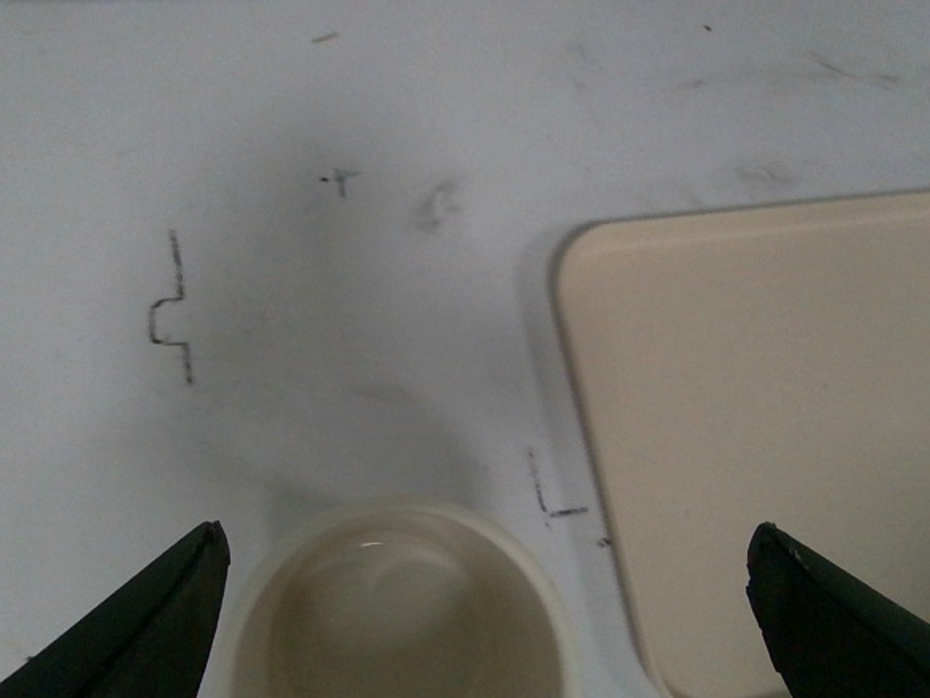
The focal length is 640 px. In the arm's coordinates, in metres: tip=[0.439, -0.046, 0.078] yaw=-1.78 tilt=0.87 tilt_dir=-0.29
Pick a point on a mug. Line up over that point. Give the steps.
Mug: pixel (404, 642)
Where the gripper would land: (389, 581)
Error right in the image ≈ 0.007 m
Error up in the image ≈ -0.022 m
Image right, in the arm's axes = (cos(yaw), sin(yaw)) = (cos(-1.78), sin(-1.78)) = (-0.208, -0.978)
Image up, in the arm's axes = (-sin(yaw), cos(yaw)) = (0.978, -0.208)
Move = error right · image right + error up · image up = 0.007 · (-0.208, -0.978) + (-0.022) · (0.978, -0.208) = (-0.023, -0.002) m
Target = tip + move = (0.439, -0.046) + (-0.023, -0.002) = (0.416, -0.048) m
Length of the move = √((-0.023)² + (-0.002)²) = 0.023 m
Already lined up (within 0.02 m)? 0.023 ≥ 0.02, so no
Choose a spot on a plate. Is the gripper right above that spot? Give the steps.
Plate: pixel (770, 450)
Where the gripper would land: (389, 581)
Error right in the image ≈ 0.165 m
Error up in the image ≈ 0.060 m
Image right, in the arm's axes = (cos(yaw), sin(yaw)) = (cos(-1.78), sin(-1.78)) = (-0.208, -0.978)
Image up, in the arm's axes = (-sin(yaw), cos(yaw)) = (0.978, -0.208)
Move = error right · image right + error up · image up = 0.165 · (-0.208, -0.978) + 0.060 · (0.978, -0.208) = (0.024, -0.174) m
Target = tip + move = (0.439, -0.046) + (0.024, -0.174) = (0.463, -0.220) m
Length of the move = √(0.024² + (-0.174)²) = 0.176 m
Lined up (within 0.02 m)? 0.176 ≥ 0.02, so no
